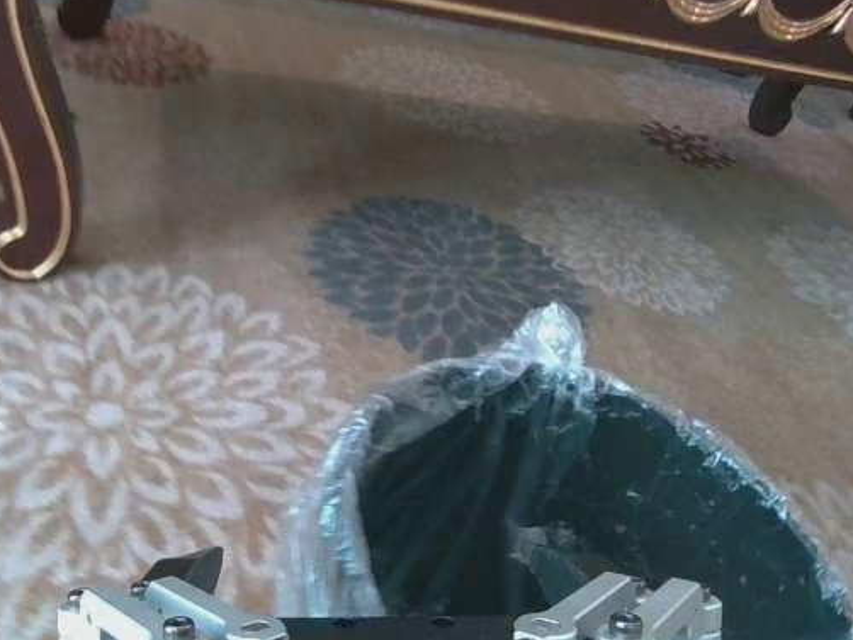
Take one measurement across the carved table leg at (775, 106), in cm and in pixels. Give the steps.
Actual span ~ 9.2 cm
Endpoints: (755, 98), (793, 113)
Span in the image = sqrt((793 - 755)**2 + (113 - 98)**2) = 41 px
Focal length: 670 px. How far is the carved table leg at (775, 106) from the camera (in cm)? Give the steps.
Distance = focal length * actual span / span in the image = 670 * 9.2 / 41 = 150.3 cm
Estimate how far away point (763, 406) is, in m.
0.801
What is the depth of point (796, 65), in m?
0.684
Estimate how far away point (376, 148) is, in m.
1.078
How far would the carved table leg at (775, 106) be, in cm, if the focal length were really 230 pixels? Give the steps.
Distance = focal length * actual span / span in the image = 230 * 9.2 / 41 = 51.6 cm
